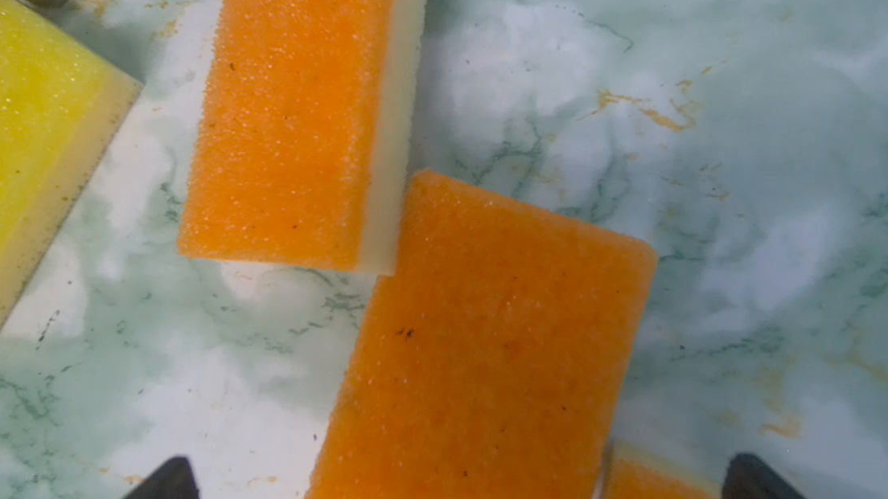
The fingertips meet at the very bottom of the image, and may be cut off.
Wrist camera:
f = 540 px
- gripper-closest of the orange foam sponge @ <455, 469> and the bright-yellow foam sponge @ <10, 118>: the orange foam sponge
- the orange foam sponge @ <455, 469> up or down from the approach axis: down
